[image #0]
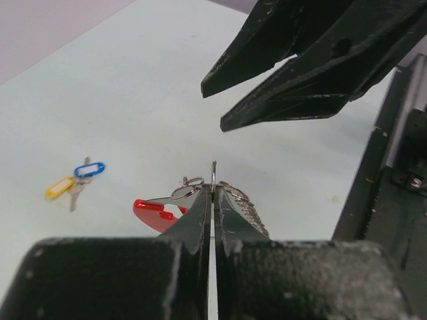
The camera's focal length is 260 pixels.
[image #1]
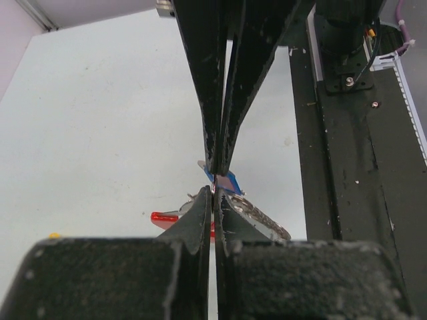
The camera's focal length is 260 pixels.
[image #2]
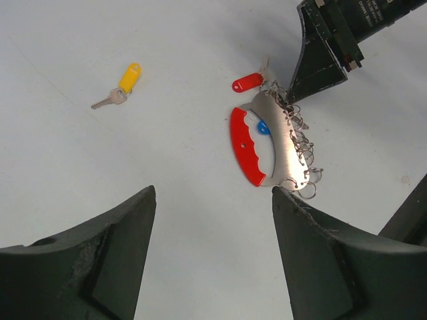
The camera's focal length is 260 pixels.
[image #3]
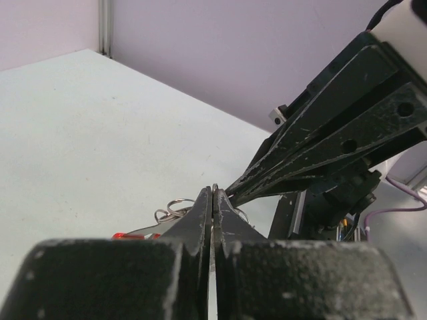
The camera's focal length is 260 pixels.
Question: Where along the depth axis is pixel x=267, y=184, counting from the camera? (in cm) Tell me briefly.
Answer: Around 15.7 cm.

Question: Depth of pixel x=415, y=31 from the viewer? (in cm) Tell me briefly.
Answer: About 12.9 cm.

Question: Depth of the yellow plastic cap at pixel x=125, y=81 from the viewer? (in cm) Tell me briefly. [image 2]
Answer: 38.0 cm or so.

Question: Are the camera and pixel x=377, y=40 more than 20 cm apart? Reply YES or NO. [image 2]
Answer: YES.

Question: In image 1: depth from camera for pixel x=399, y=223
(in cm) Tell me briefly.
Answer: About 32.3 cm from the camera.

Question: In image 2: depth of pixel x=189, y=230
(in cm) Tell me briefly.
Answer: 32.5 cm from the camera.

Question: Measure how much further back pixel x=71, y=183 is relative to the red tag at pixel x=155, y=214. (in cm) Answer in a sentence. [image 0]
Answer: Pixel x=71, y=183 is 24.3 cm farther back.

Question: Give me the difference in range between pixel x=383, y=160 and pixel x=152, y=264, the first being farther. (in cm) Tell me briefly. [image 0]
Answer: Close to 44.7 cm.

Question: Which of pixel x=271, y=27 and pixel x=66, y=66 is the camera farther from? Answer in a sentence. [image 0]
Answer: Pixel x=66, y=66 is the farther one.

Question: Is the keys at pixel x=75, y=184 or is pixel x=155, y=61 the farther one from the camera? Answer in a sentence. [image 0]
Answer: It would be pixel x=155, y=61.

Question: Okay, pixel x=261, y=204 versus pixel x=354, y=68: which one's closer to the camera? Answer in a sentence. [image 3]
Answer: It's pixel x=354, y=68.

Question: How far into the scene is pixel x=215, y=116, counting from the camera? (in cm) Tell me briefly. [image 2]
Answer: Around 37.5 cm.

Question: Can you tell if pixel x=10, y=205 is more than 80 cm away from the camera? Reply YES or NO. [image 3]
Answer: NO.

